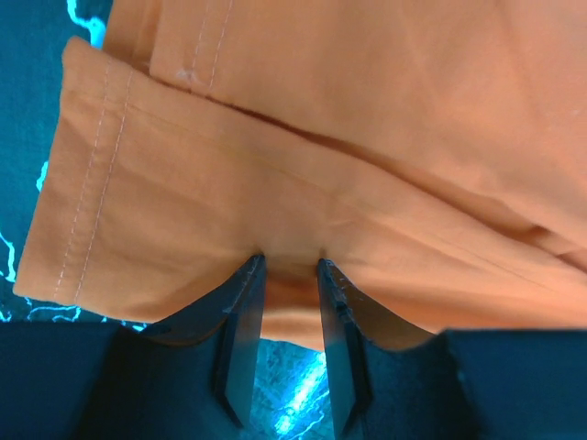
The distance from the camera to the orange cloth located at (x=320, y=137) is one hundred thirty-one millimetres.
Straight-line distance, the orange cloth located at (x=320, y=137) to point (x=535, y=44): eighty-one millimetres.
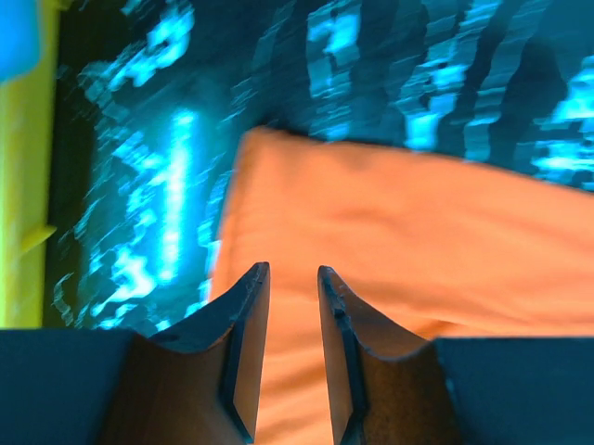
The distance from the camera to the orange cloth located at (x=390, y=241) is two hundred forty-three millimetres.
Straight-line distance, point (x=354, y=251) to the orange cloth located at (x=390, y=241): twenty-five millimetres.
